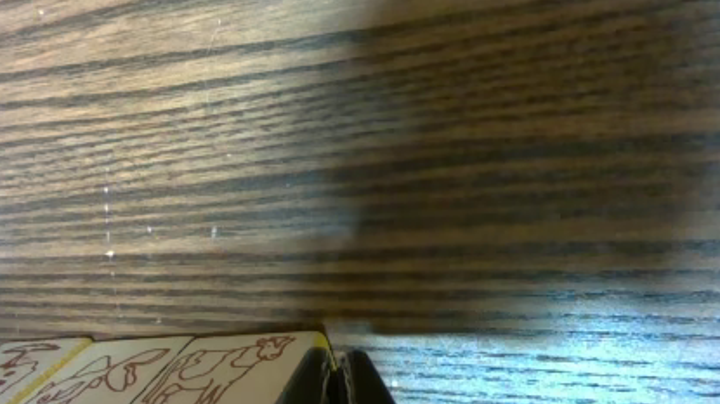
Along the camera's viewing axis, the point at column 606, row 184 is 9 cm out.
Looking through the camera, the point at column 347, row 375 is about 8 cm away.
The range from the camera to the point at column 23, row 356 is 13 cm.
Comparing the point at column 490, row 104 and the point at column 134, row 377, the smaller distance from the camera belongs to the point at column 490, row 104.
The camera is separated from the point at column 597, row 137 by 8 cm.
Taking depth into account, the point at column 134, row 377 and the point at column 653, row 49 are 11 cm apart.
